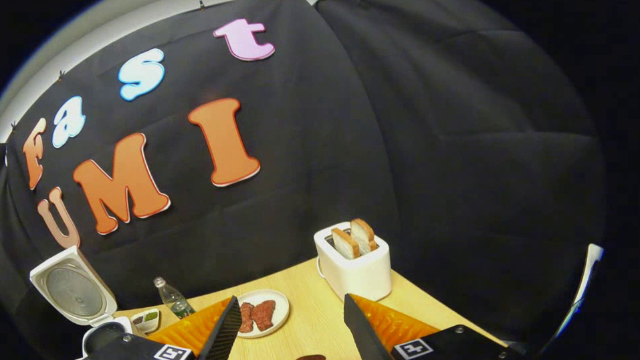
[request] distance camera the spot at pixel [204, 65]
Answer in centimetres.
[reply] 54.7 centimetres
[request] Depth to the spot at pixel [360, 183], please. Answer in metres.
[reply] 0.792 metres
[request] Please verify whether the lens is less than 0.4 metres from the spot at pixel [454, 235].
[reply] No
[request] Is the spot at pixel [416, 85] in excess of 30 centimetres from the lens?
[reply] Yes
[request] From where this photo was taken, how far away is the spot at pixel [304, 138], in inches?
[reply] 27.6 inches
